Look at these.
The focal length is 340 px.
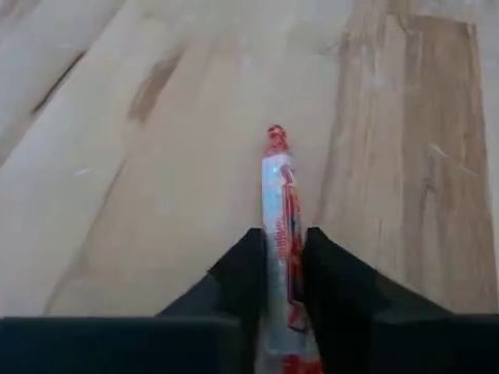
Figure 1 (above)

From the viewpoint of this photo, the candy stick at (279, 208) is 9.6 cm away.
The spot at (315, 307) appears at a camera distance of 8.6 cm.
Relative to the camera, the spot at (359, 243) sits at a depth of 9.9 cm.
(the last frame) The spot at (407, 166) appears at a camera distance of 11.2 cm.
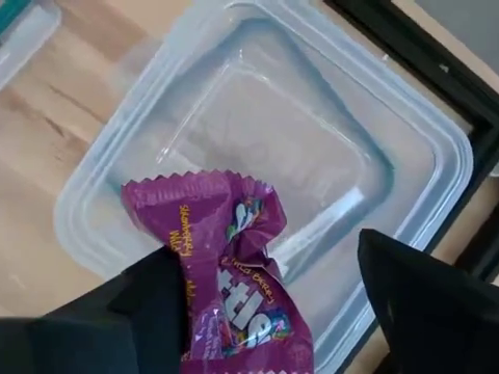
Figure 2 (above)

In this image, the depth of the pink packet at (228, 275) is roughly 9.3 cm.
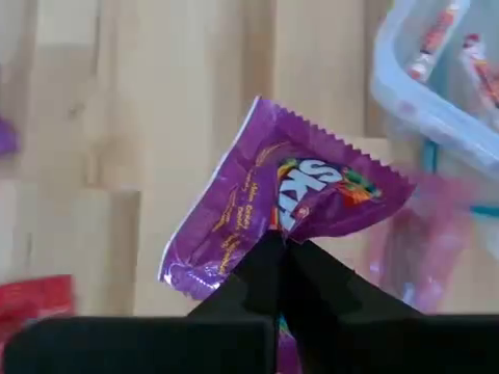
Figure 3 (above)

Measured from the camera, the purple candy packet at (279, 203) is 10.3 cm away.
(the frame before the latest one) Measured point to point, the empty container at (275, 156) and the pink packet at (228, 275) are 15.4 cm apart.
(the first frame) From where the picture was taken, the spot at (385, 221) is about 10.2 cm away.
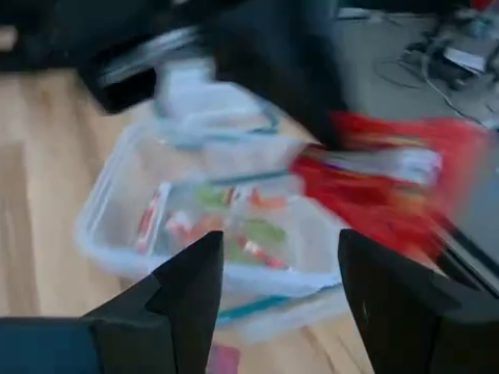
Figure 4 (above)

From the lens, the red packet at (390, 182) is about 14.1 cm away.
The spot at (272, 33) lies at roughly 14.8 cm from the camera.
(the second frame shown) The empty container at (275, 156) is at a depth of 23.8 cm.
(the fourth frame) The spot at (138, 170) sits 43.6 cm from the camera.
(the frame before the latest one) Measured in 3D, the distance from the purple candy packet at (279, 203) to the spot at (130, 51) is 20.8 cm.
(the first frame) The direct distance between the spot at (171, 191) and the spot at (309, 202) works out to 4.3 cm.
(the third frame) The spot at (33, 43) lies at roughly 25.3 cm from the camera.
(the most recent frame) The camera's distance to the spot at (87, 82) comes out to 14.6 cm.
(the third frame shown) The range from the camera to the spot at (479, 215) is 23.4 cm.
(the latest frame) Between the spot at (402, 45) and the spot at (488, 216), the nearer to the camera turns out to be the spot at (488, 216).
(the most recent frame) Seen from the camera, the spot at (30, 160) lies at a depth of 42.1 cm.
